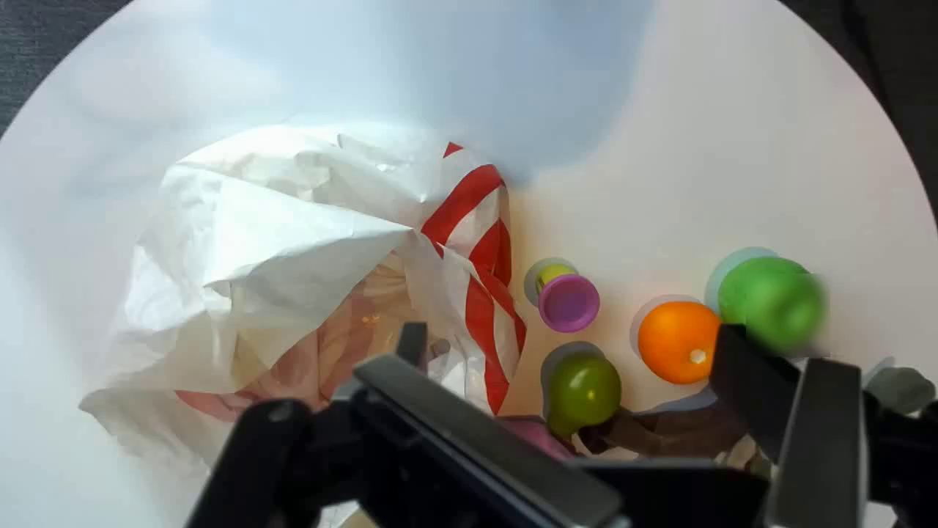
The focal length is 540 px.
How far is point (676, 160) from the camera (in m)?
0.47
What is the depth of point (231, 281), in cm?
31.3
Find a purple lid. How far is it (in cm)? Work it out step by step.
Location: (568, 299)
Endpoints: (538, 303), (599, 303)
Apparent span = 599 - 538 = 61 px
True span ~ 5.1 cm
Depth = focal length * true span / apparent span = 540 * 5.1 / 61 = 45.1 cm
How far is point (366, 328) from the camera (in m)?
0.48
